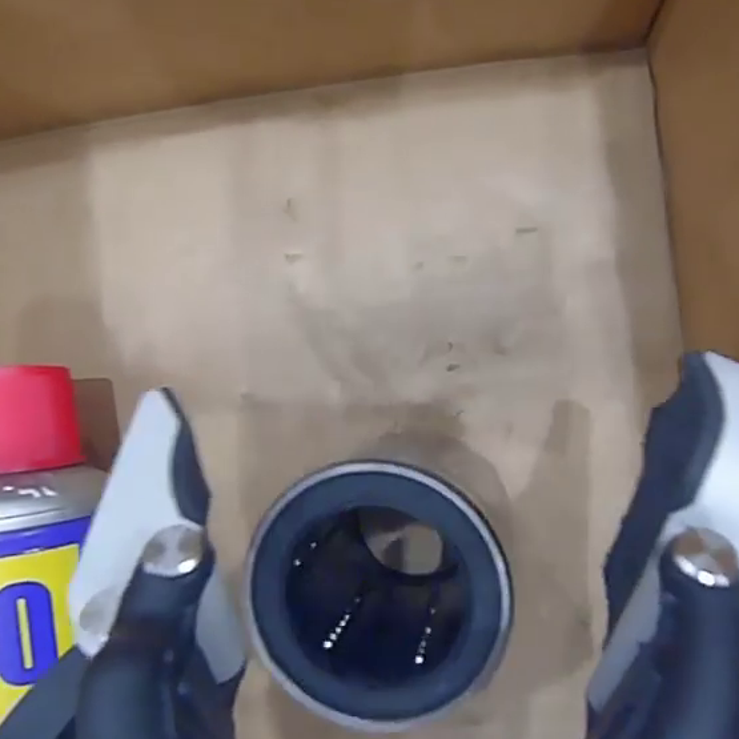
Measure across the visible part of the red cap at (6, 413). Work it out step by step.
True size ≈ 2.6 cm
Edge pixels: (2, 368), (13, 473)
Apparent size = √((13 − 2)² + (473 − 368)²) = 106 px
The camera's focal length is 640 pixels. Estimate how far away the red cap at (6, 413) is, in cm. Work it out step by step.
Depth = focal length × true size / apparent size = 640 × 2.6 / 106 = 15.7 cm
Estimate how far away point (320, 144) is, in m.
0.190
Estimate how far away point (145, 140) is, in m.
0.196
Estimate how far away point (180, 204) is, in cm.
19.4
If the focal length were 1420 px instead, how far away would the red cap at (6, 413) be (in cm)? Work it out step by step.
Depth = focal length × true size / apparent size = 1420 × 2.6 / 106 = 34.8 cm
